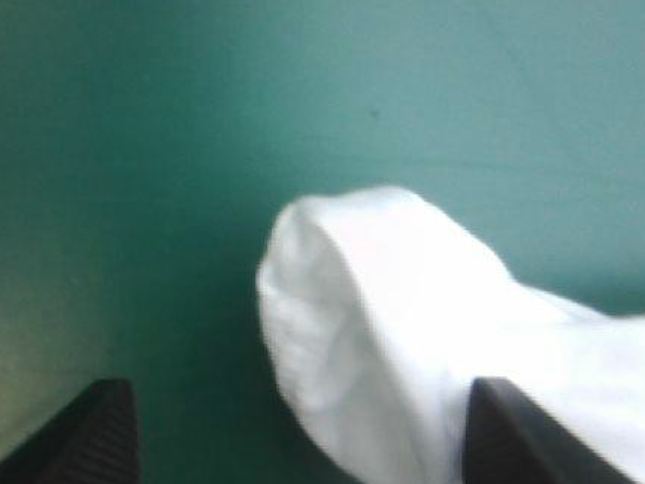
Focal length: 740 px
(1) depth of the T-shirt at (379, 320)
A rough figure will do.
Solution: 130 millimeters
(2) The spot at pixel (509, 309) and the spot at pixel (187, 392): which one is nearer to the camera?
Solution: The spot at pixel (509, 309)
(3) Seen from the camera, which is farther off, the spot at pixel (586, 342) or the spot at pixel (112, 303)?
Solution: The spot at pixel (112, 303)
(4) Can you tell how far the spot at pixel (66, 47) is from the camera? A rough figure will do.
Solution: 172 millimeters
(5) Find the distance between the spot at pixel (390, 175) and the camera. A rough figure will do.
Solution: 172 millimeters
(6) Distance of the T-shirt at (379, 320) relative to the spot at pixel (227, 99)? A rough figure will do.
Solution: 71 millimeters
